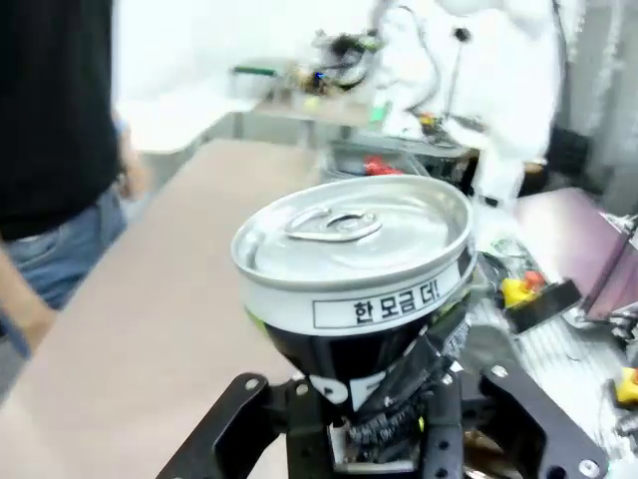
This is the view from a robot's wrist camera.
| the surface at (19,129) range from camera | 34.4 centimeters. |
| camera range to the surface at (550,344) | 66.9 centimeters. |
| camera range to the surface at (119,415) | 30.6 centimeters. |
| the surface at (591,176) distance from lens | 258.1 centimeters. |
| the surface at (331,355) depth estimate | 9.0 centimeters. |
